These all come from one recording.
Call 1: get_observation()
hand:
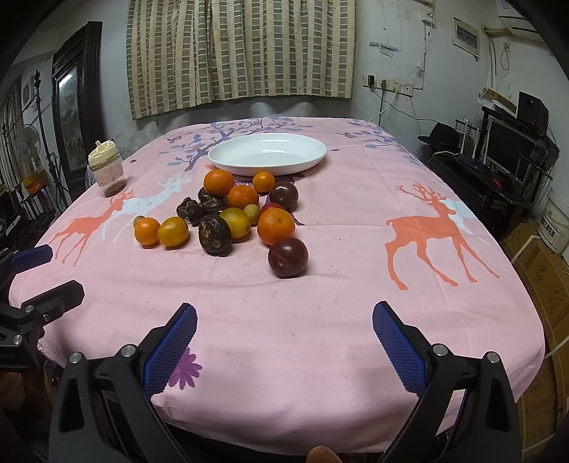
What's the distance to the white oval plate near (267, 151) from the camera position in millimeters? 499mm.
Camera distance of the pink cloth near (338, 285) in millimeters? 201mm or so.
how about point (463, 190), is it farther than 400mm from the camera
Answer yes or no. Yes
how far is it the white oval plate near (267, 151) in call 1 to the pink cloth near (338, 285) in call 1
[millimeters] Approximately 407mm.
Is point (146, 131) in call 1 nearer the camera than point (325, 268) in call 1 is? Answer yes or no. No
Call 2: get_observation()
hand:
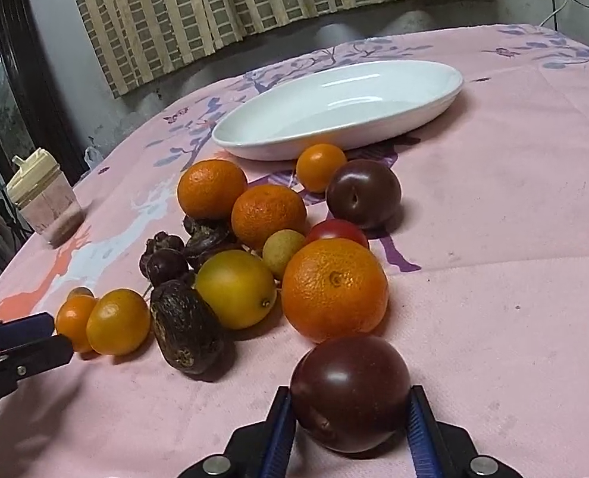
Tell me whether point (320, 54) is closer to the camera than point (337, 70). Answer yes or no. No
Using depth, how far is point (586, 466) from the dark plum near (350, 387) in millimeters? Roughly 80mm.
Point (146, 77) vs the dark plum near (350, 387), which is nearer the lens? That's the dark plum near (350, 387).
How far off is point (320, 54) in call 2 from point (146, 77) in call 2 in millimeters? That's roughly 828mm.
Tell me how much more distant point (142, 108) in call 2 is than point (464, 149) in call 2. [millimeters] Roughly 1194mm.
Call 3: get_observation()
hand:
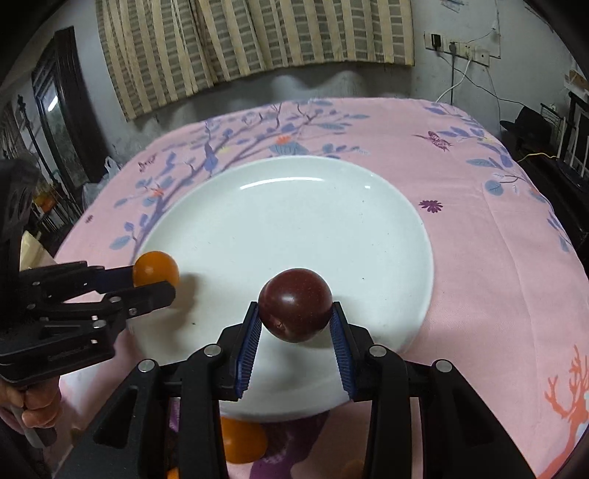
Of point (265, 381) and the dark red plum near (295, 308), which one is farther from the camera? Looks like point (265, 381).
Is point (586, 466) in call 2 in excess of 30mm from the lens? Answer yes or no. Yes
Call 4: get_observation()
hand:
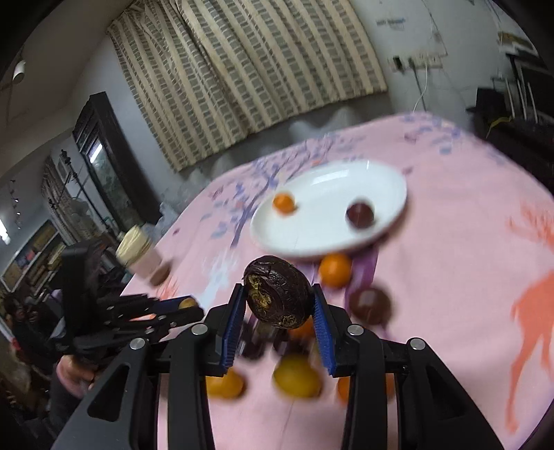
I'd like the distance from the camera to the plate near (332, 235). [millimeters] Maybe 290mm.
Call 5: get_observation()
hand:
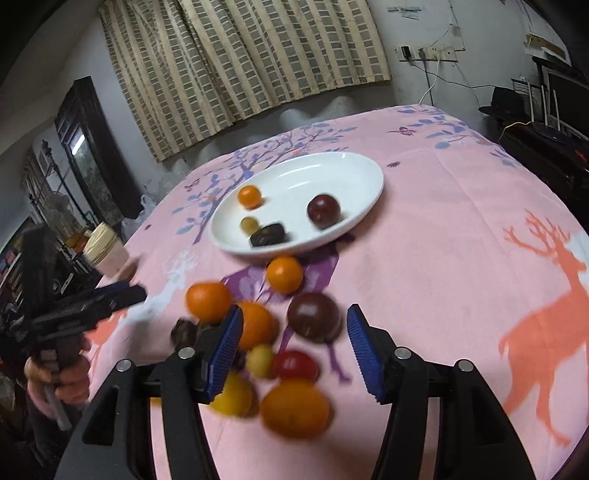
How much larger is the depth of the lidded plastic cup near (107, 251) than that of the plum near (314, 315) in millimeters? 170mm farther.
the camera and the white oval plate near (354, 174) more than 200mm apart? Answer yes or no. Yes
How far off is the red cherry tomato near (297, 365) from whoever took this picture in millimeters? Its depth is about 139mm.
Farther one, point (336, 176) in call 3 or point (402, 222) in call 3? Farther: point (336, 176) in call 3
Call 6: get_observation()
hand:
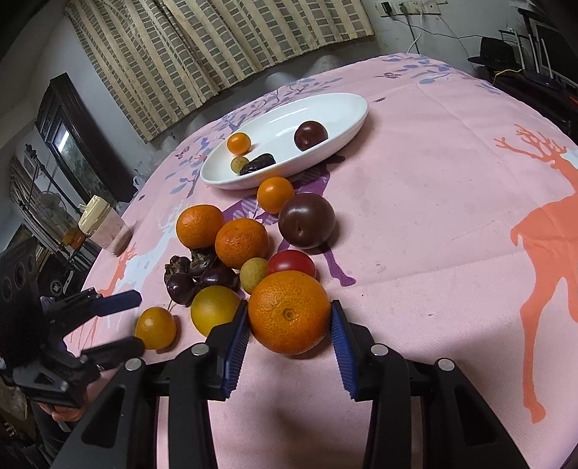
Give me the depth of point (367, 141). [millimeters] 240mm from the camera.
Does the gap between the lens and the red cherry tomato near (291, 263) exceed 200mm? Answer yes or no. No
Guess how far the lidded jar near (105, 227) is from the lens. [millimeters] Approximately 346mm.
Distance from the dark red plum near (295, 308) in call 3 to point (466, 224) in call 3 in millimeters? That's roughly 197mm.
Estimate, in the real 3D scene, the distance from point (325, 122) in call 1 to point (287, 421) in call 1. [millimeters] Straight line: 891mm.
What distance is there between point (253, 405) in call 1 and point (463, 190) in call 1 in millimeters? About 1145mm, straight-line.
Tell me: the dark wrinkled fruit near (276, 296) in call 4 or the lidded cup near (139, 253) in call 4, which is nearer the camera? The dark wrinkled fruit is nearer.
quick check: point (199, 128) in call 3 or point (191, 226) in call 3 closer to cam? Point (191, 226) in call 3 is closest.
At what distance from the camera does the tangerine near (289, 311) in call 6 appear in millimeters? About 101mm from the camera.
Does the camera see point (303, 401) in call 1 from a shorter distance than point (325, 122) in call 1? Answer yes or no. Yes
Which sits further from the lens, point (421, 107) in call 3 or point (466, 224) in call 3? Point (421, 107) in call 3, I'd say.
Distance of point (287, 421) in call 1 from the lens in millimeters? Somewhere near 109mm.
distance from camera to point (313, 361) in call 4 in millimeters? 165mm.
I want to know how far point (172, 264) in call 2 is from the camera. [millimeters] 216mm from the camera.
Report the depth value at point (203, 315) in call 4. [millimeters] Maybe 210mm.
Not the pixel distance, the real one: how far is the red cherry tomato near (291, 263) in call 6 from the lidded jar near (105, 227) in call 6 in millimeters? roughly 414mm
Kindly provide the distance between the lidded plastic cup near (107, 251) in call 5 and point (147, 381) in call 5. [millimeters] About 408mm apart.
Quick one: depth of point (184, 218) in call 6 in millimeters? It's 186mm away.
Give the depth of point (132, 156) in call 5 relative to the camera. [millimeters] About 1252mm.
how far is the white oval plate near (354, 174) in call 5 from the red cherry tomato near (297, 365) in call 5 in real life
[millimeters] The distance is about 284mm.
